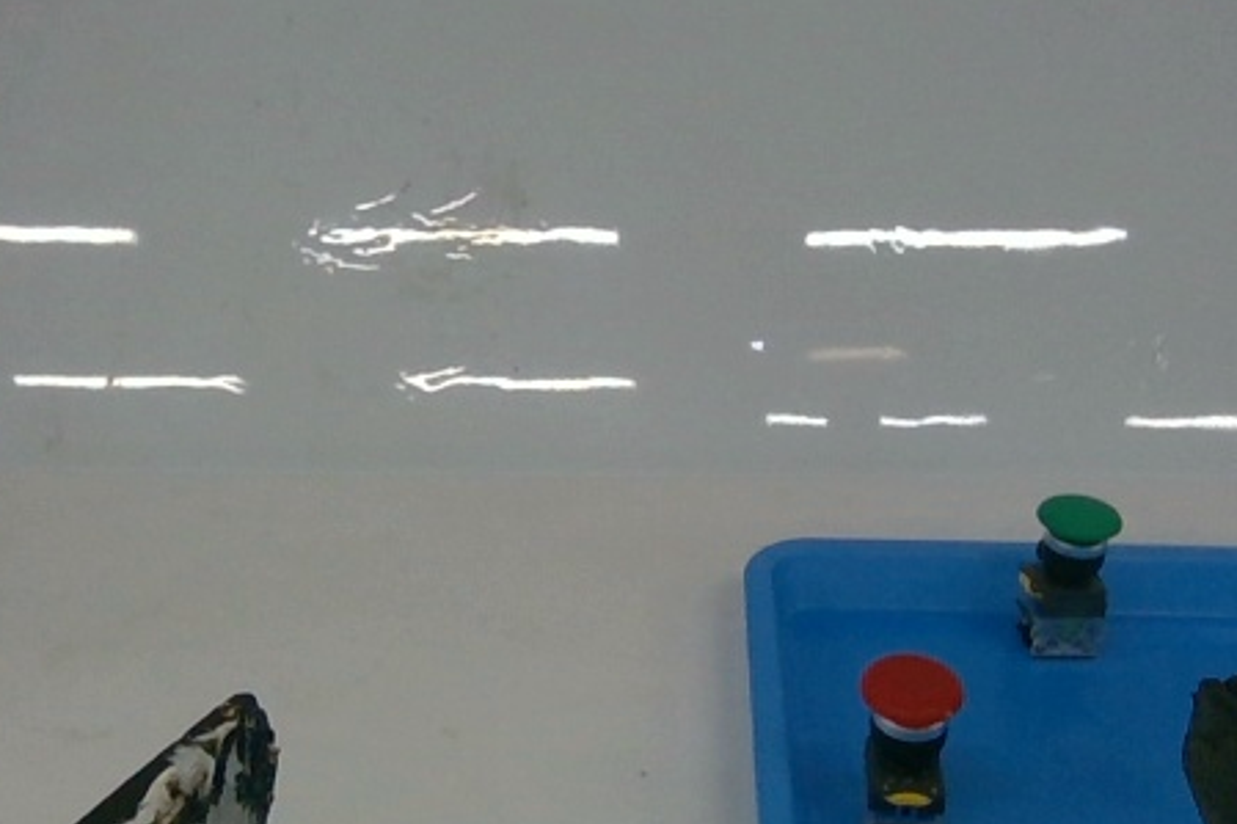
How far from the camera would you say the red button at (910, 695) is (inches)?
Around 16.2 in.
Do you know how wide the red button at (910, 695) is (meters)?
0.036 m or so.
